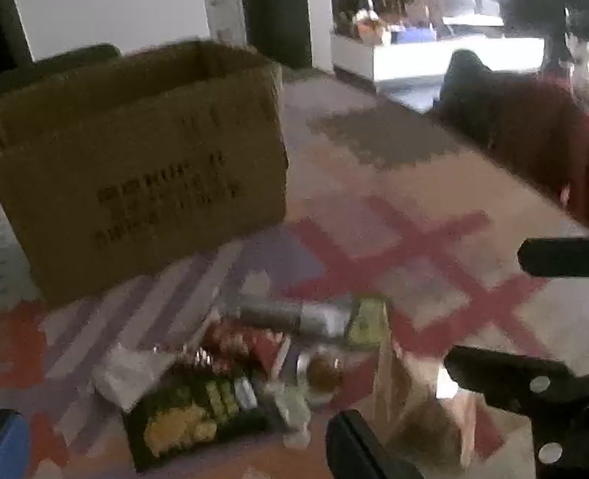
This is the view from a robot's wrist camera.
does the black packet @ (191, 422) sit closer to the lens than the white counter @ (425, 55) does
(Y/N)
Y
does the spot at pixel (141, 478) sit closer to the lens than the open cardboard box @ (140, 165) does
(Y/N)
Y
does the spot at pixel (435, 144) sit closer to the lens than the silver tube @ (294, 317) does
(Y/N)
N
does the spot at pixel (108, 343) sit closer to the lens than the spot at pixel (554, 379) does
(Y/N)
N
